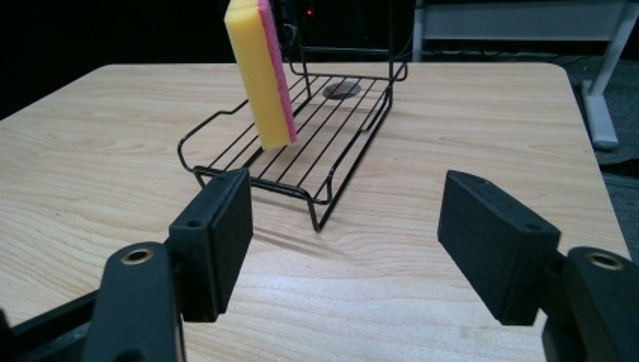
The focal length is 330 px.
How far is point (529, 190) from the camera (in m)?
0.250
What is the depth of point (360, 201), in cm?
26.9
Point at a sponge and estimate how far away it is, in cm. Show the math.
Pixel: (261, 71)
Edge pixels: (241, 77), (283, 66)
Apparent size = sqrt((283 - 241)^2 + (77 - 66)^2) = 43 px
Physical size ≈ 3.2 cm
Depth = focal length * physical size / apparent size = 330 * 3.2 / 43 = 24.6 cm
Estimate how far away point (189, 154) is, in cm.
36.4
